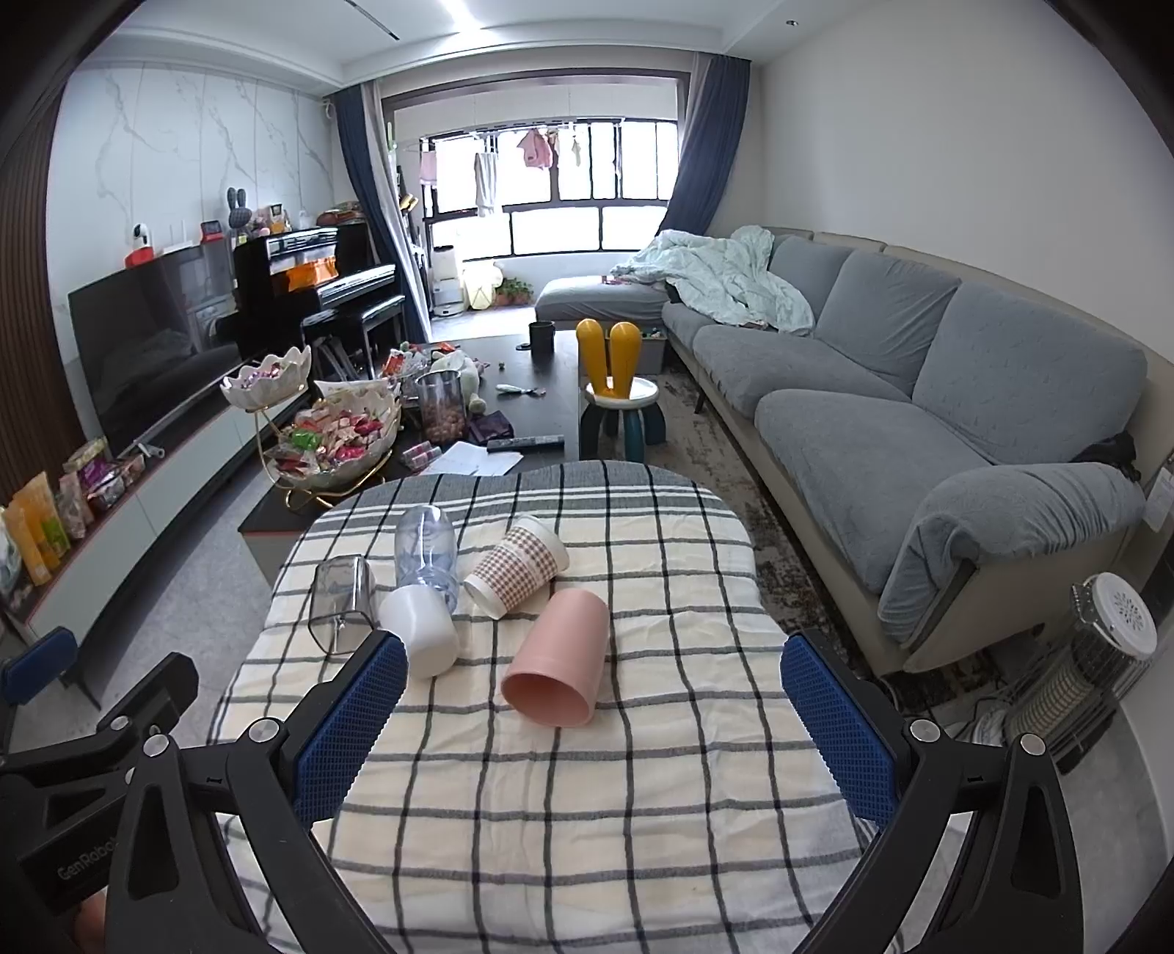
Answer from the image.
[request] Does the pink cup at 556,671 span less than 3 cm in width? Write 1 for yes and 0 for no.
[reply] 0
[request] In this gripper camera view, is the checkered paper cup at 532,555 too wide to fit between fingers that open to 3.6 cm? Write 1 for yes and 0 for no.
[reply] 1
